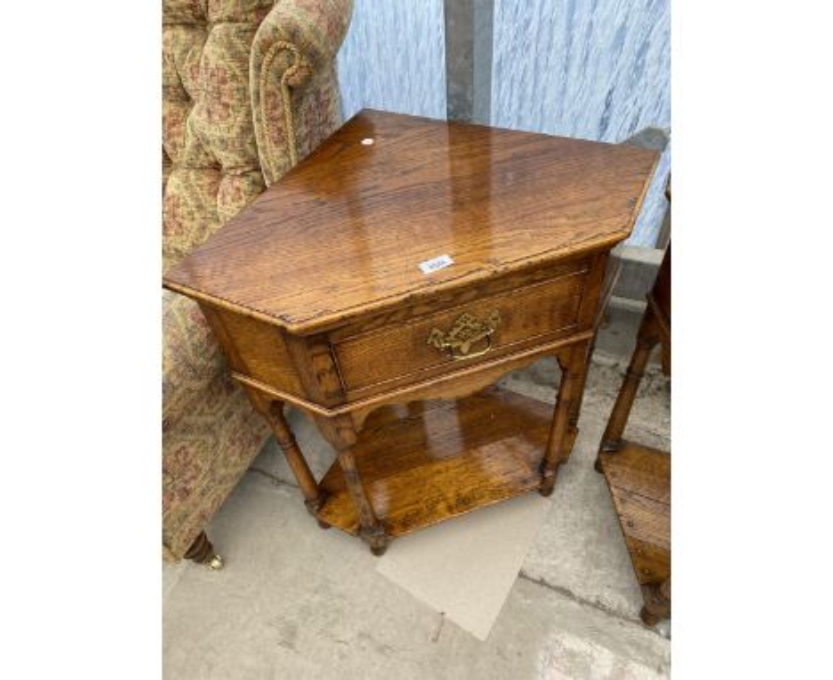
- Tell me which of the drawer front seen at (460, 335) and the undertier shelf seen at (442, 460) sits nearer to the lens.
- The drawer front.
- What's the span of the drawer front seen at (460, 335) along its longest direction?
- Estimated 33.6 centimeters.
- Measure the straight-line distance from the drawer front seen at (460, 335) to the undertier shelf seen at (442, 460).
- I get 54.6 centimeters.
